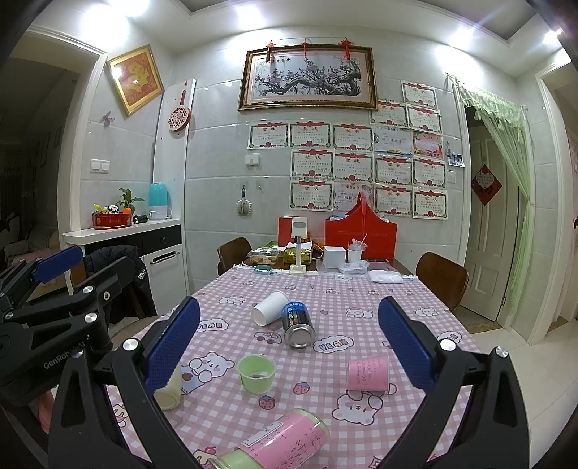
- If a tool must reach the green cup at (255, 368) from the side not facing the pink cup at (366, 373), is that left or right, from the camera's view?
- left
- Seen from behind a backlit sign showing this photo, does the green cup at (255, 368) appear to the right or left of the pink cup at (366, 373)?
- right
